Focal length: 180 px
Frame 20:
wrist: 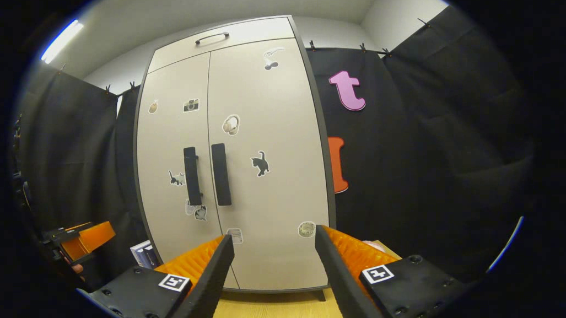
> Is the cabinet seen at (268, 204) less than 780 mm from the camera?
yes
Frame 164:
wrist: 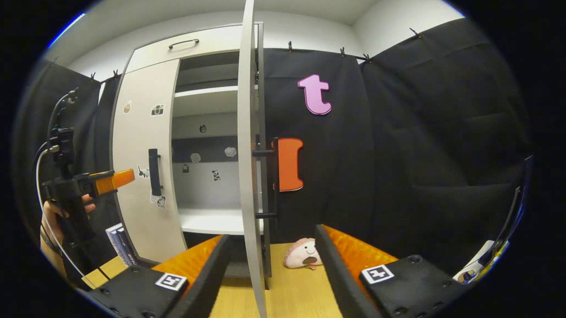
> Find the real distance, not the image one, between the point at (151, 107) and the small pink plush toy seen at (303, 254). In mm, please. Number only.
867
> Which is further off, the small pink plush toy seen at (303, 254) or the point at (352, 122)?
point at (352, 122)
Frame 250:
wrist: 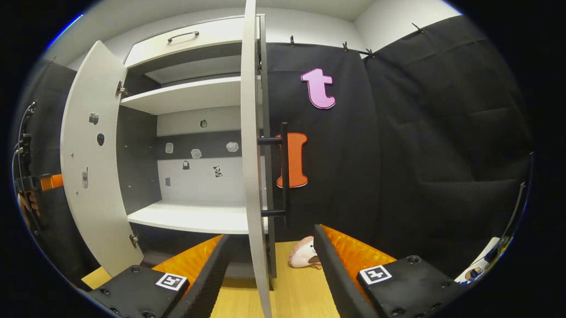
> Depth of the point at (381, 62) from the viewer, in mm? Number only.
835
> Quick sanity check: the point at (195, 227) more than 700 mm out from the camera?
no
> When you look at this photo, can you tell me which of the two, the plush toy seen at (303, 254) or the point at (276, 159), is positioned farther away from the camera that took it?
point at (276, 159)
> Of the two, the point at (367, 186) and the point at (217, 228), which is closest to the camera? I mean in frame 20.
point at (217, 228)
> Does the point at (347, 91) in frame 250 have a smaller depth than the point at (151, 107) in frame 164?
no
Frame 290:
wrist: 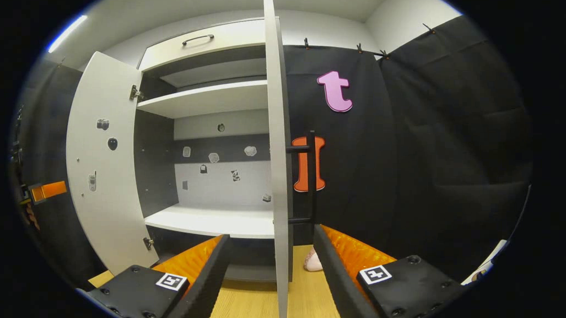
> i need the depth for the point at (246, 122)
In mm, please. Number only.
733
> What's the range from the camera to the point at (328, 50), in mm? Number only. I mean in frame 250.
949
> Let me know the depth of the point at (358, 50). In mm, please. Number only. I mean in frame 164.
1085
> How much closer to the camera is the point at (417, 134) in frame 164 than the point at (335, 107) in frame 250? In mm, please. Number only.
257
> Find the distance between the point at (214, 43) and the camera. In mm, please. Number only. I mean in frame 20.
412
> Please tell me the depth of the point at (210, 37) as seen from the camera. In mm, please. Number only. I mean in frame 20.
414
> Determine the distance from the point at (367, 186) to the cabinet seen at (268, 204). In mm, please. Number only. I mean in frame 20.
695
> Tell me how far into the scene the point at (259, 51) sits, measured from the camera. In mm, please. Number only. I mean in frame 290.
468
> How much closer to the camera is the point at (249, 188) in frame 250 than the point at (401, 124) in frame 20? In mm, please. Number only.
672
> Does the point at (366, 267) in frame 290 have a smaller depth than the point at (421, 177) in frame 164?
yes
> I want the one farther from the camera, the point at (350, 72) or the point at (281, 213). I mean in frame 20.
point at (350, 72)
